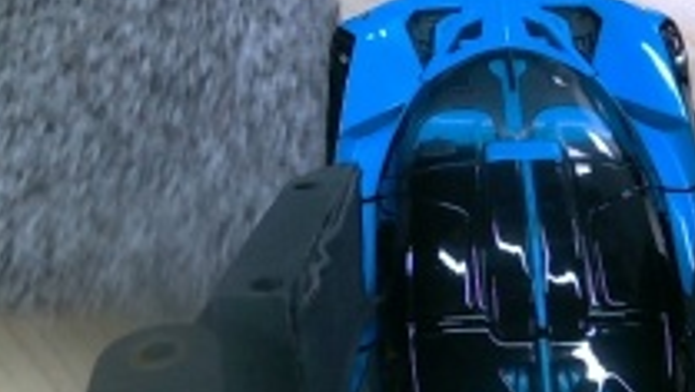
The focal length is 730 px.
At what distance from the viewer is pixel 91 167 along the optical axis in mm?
118

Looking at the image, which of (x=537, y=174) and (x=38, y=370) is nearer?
(x=537, y=174)

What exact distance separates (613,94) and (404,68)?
3.8 centimetres

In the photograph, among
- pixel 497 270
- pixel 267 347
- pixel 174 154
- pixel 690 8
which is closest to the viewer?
pixel 267 347

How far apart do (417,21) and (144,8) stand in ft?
0.162

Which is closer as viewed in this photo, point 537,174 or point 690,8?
point 537,174

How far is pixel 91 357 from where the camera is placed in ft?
0.450

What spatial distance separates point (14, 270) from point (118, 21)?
0.045m

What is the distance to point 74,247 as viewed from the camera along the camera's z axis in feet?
0.375

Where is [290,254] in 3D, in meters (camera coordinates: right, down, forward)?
(-0.005, 0.006, 0.073)

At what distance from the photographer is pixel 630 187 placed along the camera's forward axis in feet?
0.321

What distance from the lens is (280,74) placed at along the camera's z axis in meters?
0.136

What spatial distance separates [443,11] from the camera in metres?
0.144

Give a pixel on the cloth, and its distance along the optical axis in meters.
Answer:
(31, 98), 0.121 meters

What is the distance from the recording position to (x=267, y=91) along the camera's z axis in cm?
13.3

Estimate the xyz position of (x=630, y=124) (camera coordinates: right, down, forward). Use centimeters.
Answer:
(4.8, -1.2, 11.8)

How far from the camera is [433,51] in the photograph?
0.447 ft

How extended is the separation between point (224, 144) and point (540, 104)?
0.178ft

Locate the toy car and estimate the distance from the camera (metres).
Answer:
(530, 264), 0.095 metres
